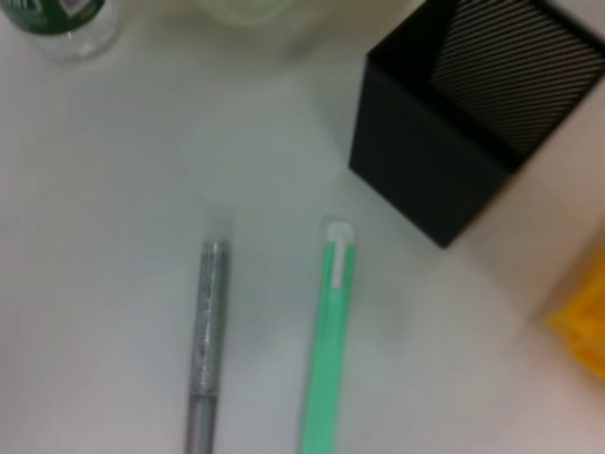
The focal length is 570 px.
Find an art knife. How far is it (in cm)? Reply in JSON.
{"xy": [326, 341], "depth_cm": 29.0}
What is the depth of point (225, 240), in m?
0.31
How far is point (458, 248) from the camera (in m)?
0.31
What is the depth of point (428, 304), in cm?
29.8
